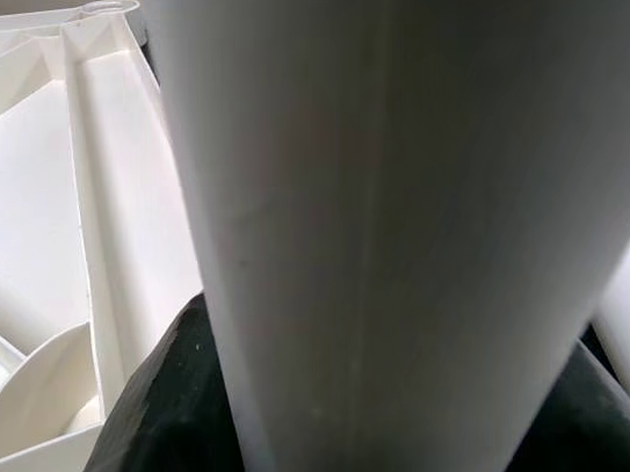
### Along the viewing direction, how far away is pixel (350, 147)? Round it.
~5 cm.

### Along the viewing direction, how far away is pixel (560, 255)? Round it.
~6 cm.

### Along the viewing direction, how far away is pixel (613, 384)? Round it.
~6 cm.

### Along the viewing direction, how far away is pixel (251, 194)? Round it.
~5 cm.

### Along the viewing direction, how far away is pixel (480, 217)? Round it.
~5 cm.

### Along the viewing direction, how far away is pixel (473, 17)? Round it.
~4 cm.

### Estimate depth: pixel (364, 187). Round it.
~5 cm.

